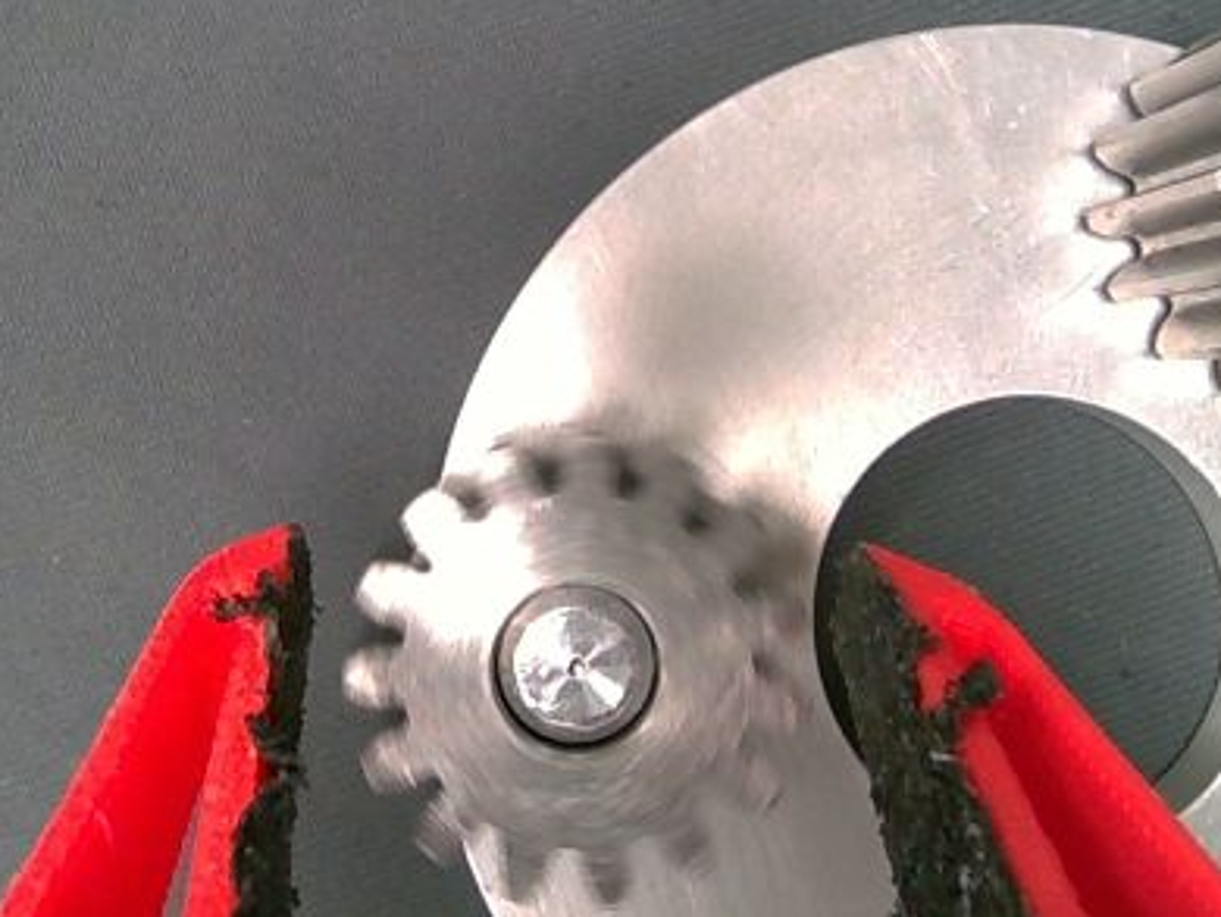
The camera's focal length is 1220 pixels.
| the disc depth estimate | 13.7 cm |
| the pin range from camera | 10.8 cm |
| the pin physical width | 1.5 cm |
| the pin to the disc dist | 5.7 cm |
